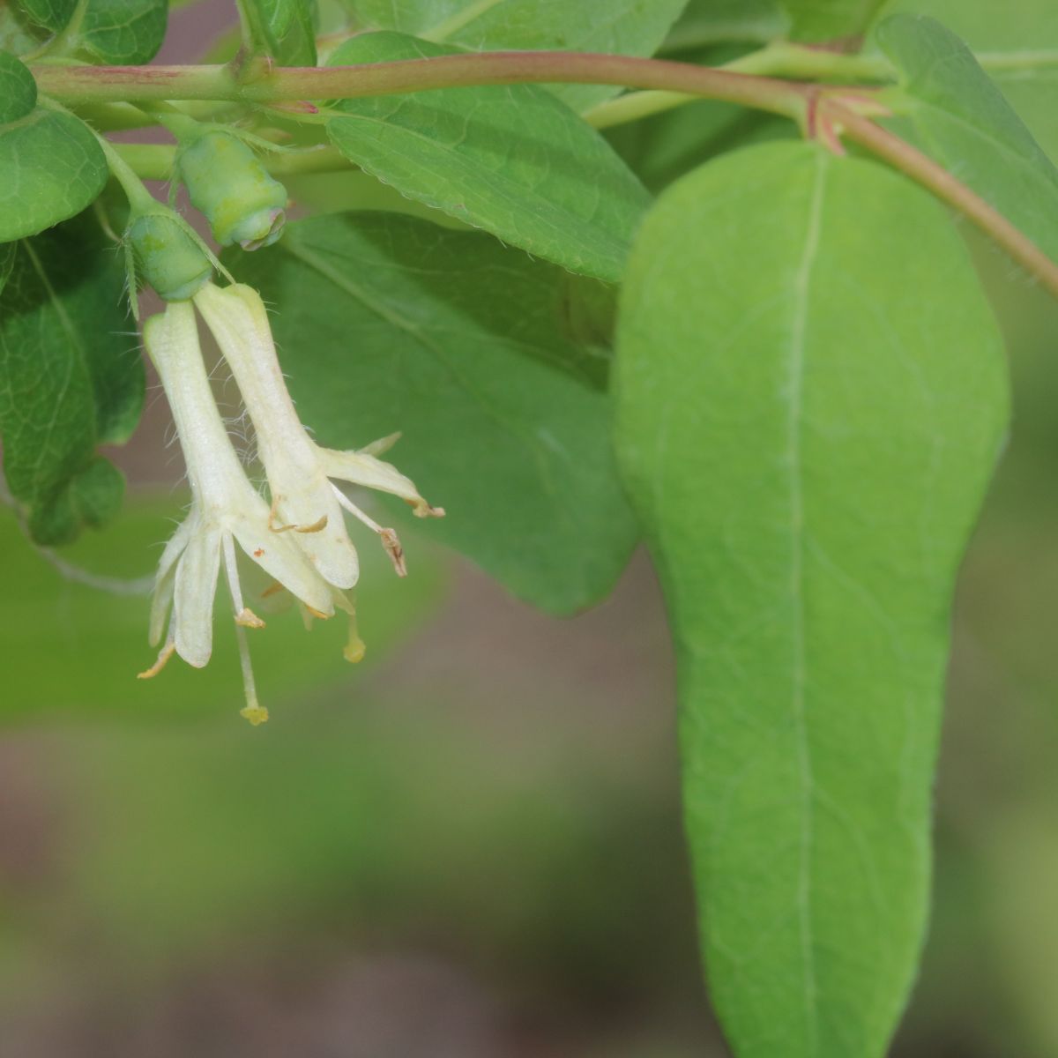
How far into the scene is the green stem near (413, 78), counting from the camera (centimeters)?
~7.7 centimeters.
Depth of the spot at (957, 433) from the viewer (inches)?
~2.8 inches.
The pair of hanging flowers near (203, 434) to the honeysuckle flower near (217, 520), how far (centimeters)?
~0.4 centimeters.
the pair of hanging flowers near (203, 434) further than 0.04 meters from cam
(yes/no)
Yes.
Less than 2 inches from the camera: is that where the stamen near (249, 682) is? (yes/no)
No.
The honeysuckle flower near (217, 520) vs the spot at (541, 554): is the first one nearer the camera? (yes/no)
Yes.
